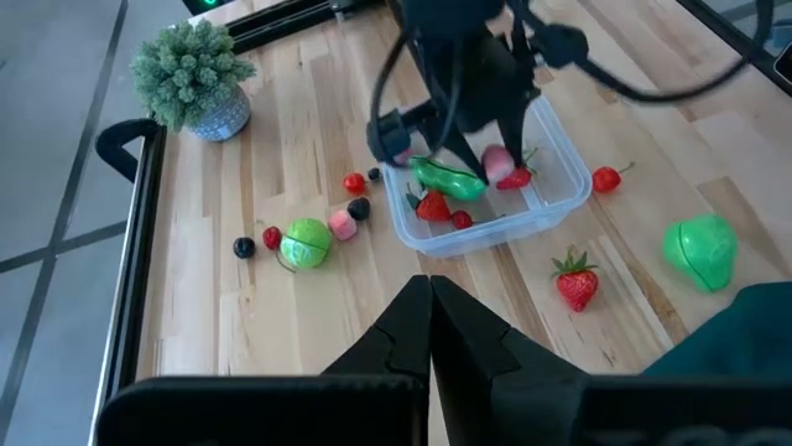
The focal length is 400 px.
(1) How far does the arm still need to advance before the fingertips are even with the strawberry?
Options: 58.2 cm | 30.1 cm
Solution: 30.1 cm
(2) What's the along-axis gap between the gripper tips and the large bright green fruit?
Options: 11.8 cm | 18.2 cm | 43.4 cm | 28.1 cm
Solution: 18.2 cm
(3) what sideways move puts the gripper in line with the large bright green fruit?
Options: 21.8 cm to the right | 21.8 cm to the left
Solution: 21.8 cm to the right
